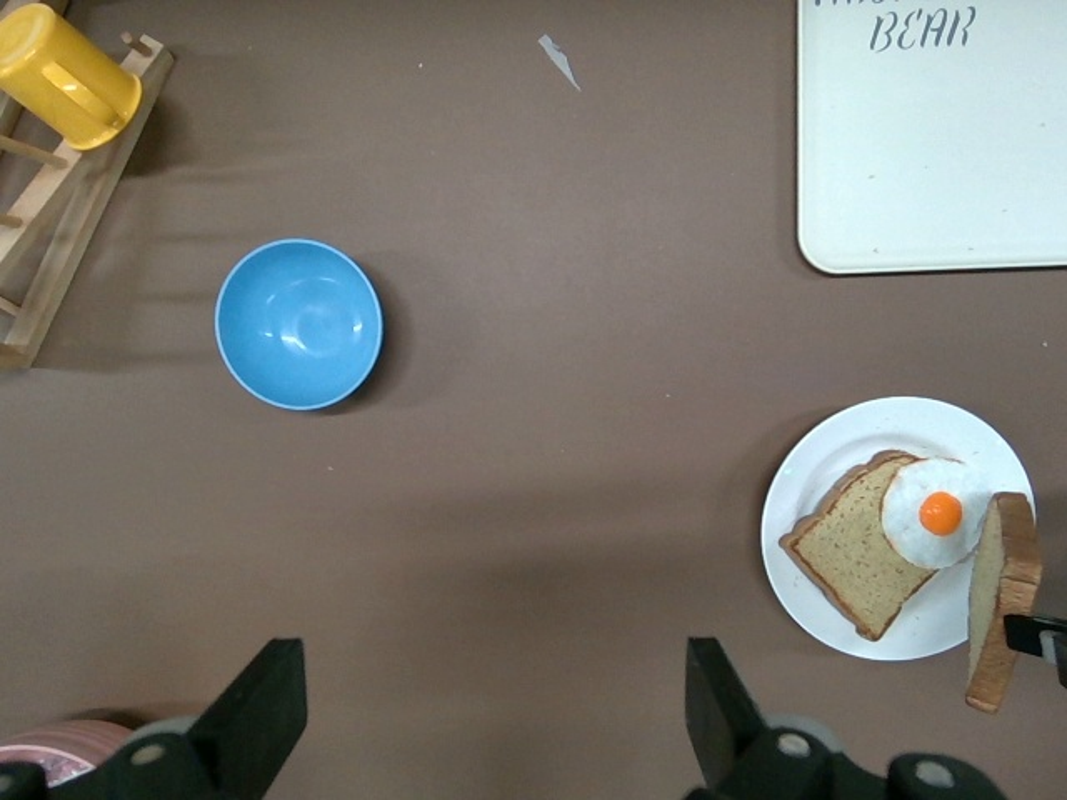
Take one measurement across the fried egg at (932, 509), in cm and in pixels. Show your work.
Real span ≈ 8.9 cm
Edge pixels: (918, 566), (946, 459)
Apparent span = sqrt((946 - 918)^2 + (566 - 459)^2) = 111 px
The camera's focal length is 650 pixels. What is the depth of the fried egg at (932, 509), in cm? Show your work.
Distance = focal length * real span / apparent span = 650 * 8.9 / 111 = 52.1 cm
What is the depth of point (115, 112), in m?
0.484
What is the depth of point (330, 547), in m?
0.574
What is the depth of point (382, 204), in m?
0.546
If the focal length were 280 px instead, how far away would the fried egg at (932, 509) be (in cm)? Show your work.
Distance = focal length * real span / apparent span = 280 * 8.9 / 111 = 22.5 cm
